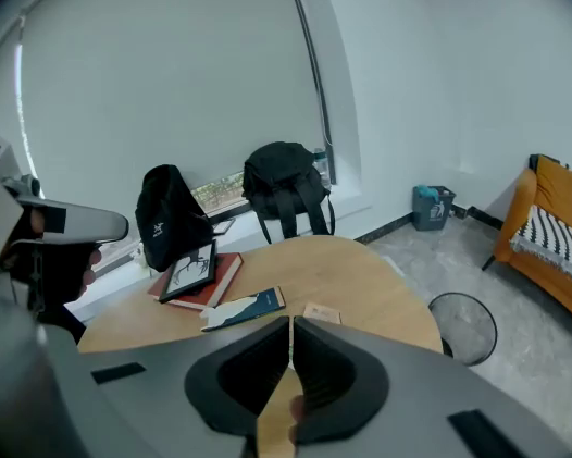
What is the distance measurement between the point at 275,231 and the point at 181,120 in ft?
2.258

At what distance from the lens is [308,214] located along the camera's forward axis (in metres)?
0.750

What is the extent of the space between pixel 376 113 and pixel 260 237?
826 mm

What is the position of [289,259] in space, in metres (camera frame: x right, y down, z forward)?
(0.009, 0.076, 0.405)

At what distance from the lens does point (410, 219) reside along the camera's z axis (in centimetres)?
107.0

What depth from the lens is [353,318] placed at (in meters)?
0.232

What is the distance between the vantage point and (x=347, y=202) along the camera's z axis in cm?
81.8

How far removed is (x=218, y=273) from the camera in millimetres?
367

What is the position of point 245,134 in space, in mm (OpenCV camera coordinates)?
(-202, -468, 751)

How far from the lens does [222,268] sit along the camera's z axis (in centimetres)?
38.3

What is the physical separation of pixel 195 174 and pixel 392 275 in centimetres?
88.0

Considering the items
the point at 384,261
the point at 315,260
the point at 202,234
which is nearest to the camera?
the point at 384,261

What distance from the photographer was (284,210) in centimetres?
71.4

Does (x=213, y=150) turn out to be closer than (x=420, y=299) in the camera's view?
No

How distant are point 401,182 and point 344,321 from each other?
1.017 meters

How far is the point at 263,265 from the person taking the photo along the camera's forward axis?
0.407 meters

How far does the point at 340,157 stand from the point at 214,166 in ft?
2.219

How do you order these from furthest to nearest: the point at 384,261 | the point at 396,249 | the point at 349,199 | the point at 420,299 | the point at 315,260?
the point at 396,249, the point at 349,199, the point at 315,260, the point at 384,261, the point at 420,299

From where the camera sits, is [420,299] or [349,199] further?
[349,199]

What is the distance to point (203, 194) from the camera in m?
0.869

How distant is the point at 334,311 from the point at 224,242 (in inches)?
23.90

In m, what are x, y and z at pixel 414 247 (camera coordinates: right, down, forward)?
(0.816, 0.107, 0.874)

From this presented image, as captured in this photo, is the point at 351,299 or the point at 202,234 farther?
the point at 202,234
